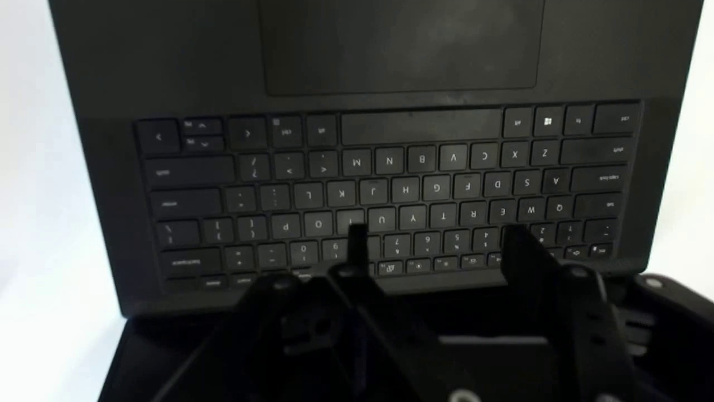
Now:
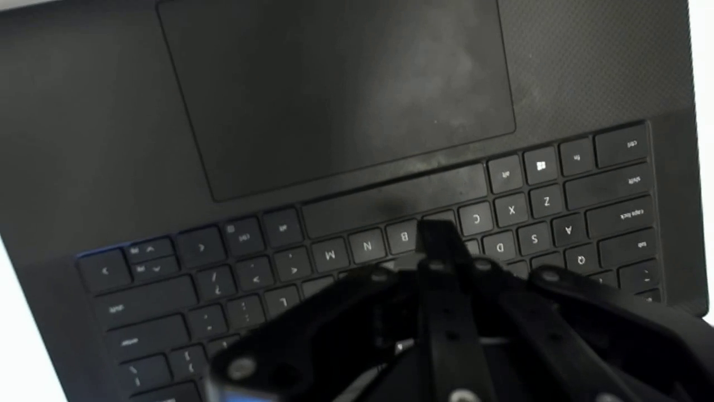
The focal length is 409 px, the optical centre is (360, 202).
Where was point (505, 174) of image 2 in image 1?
[517, 122]
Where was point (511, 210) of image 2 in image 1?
[514, 154]
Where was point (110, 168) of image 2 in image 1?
[179, 43]
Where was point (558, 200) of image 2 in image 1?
[553, 153]
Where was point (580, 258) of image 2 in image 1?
[559, 206]
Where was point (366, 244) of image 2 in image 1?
[388, 159]
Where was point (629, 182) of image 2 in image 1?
[614, 150]
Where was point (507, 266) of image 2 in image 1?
[499, 200]
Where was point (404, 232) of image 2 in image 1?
[422, 155]
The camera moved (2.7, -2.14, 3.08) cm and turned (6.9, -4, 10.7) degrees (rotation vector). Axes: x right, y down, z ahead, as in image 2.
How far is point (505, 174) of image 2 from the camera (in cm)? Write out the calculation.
Same point in image 1: (517, 122)
Lens distortion: small
Without the rotation = (517, 122) rotated by (-6.9, 4, -10.7) degrees = (534, 140)
Disparity in y = 140 − 174 = -34 px
Pixels from centre = 140 − 202 = -62 px
Depth = (focal length × move down − pixels from centre × move ahead) / disparity = (409 × (-2.14) − (-62) × 3.08) / (-34) = (-875.26 − (-190.96)) / (-34) = -684.3 / (-34) = 20.1 cm
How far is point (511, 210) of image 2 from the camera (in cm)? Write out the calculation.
Same point in image 1: (514, 154)
Lens distortion: small
Without the rotation = (514, 154) rotated by (-6.9, 4, -10.7) degrees = (538, 172)
Disparity in y = 172 − 210 = -38 px
Pixels from centre = 172 − 202 = -30 px
Depth = (focal length × move down − pixels from centre × move ahead) / disparity = (409 × (-2.14) − (-30) × 3.08) / (-38) = (-875.26 − (-92.4)) / (-38) = -782.86 / (-38) = 20.6 cm
